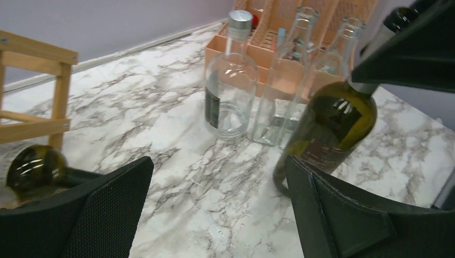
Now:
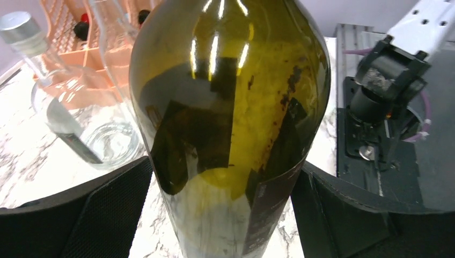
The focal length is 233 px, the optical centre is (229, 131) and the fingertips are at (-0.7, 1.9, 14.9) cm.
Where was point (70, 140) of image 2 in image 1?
[213, 101]
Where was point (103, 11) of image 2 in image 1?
[295, 33]
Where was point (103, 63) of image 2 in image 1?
[271, 65]
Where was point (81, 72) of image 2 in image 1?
[250, 63]
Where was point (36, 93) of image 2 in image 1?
[214, 61]
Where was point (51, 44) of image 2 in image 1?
[247, 37]
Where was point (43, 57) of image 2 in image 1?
[238, 43]
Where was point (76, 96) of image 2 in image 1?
[236, 76]
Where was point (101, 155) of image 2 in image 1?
[219, 122]
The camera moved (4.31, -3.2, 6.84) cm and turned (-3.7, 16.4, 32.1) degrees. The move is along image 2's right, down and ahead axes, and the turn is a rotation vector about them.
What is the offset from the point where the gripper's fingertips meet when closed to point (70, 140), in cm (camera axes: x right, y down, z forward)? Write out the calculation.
In image 1: (213, 101)
Lens distortion: small
Corrected for the turn = (213, 101) rotated by (3.7, -16.4, -32.1) degrees = (126, 117)
Shift in x = 126 − 70 = 56 px
Pixels from centre = 126 − 229 = -103 px
Depth = (focal length × move right − pixels from centre × move ahead) ÷ shift = (233 × 4.31 − (-103) × 6.84) ÷ 56 = (1004.23 − (-704.52)) ÷ 56 = 1708.75 ÷ 56 = 30.5 cm
Right of the camera ≈ -21.2 cm
Down from the camera ≈ 1.1 cm
Offset = (right, down, depth) − fingertips = (-21.2, 1.1, 30.5) − (-0.7, 1.9, 14.9) = (-20.5, -0.8, 15.6) cm
Between the fingers? no
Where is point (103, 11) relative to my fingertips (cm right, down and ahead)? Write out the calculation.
In image 1: (295, 33)
Lens distortion: small
Corrected for the turn = (295, 33) rotated by (3.7, -16.4, -32.1) degrees = (164, 14)
Shift in x = 164 − 103 = 61 px
Pixels from centre = 164 − 229 = -65 px
Depth = (focal length × move right − pixels from centre × move ahead) ÷ shift = (233 × 4.31 − (-65) × 6.84) ÷ 61 = (1004.23 − (-444.6)) ÷ 61 = 1448.83 ÷ 61 = 23.8 cm
Right of the camera ≈ -13.1 cm
Down from the camera ≈ -12.4 cm
Offset = (right, down, depth) − fingertips = (-13.1, -12.4, 23.8) − (-0.7, 1.9, 14.9) = (-12.4, -14.3, 8.9) cm
Between the fingers? no
